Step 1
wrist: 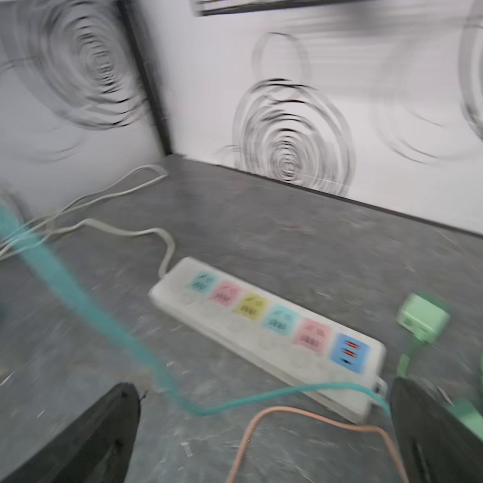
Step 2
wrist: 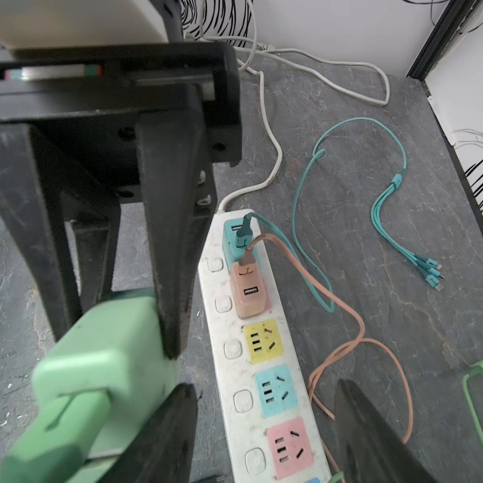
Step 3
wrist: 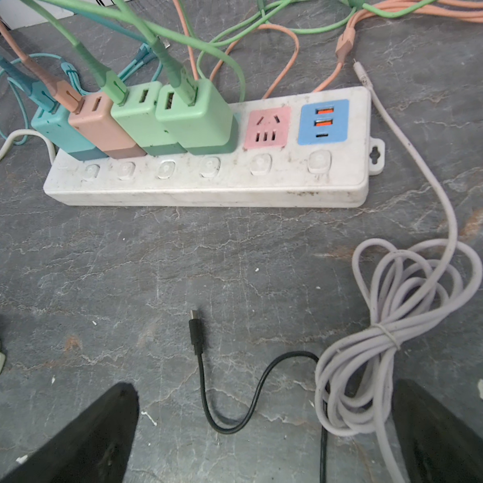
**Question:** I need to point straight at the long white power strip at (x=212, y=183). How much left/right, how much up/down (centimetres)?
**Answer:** 4.1 to the left; 3.2 up

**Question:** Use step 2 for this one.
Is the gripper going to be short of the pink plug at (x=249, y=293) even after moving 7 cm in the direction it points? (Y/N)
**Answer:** Y

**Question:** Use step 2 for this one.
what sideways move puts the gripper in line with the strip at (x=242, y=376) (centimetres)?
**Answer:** 2.2 to the left

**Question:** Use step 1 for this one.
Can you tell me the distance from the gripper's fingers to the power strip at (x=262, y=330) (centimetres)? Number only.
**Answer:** 22.9

